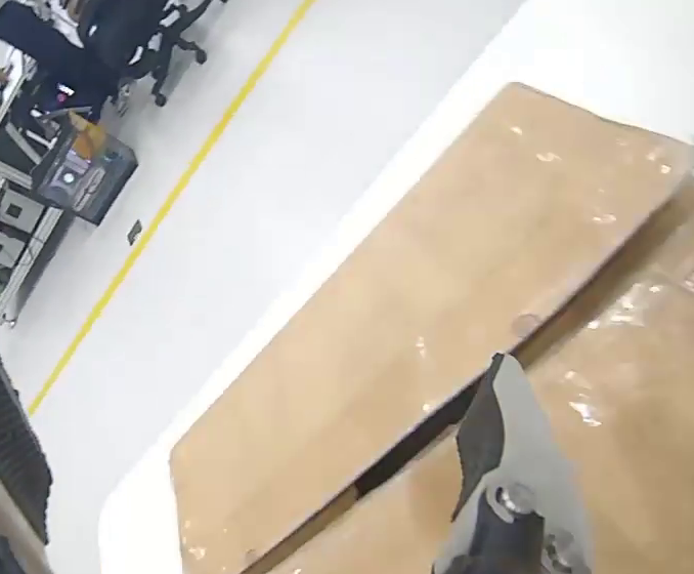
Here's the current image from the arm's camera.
I want to know how far the spot at pixel 474,26 is from the camera. Measure in m. Digits only.

1.45

I want to know how far the spot at pixel 82,148 is from the camera. Measure in m. Digits only.

2.53

I want to know how far the spot at pixel 19,336 is from the camera. Measure in m. Digits only.

2.98

I want to know how far the spot at pixel 310,169 is from the camera. Measure in m. Digits only.

1.65

